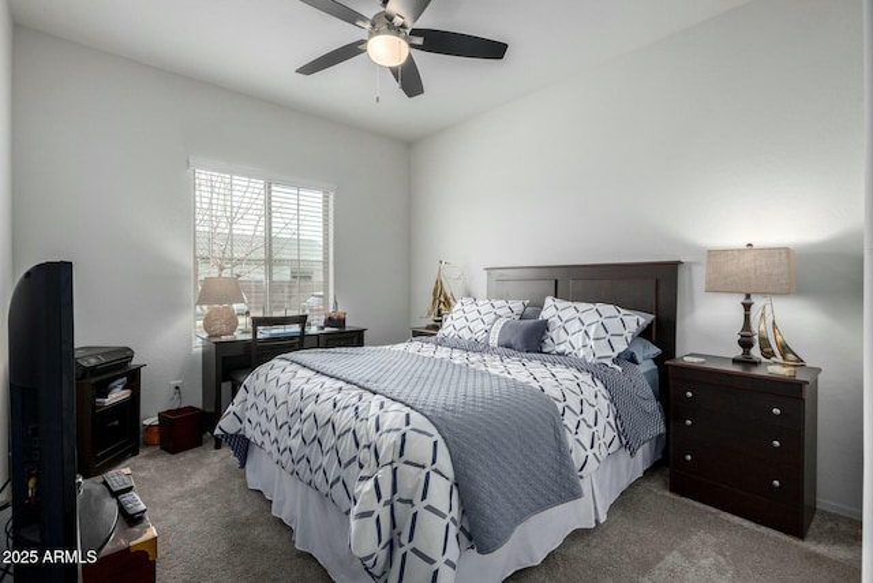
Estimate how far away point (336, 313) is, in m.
4.105
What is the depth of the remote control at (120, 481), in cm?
167.2
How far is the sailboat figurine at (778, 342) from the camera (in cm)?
240.0
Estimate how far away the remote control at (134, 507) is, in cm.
153.3
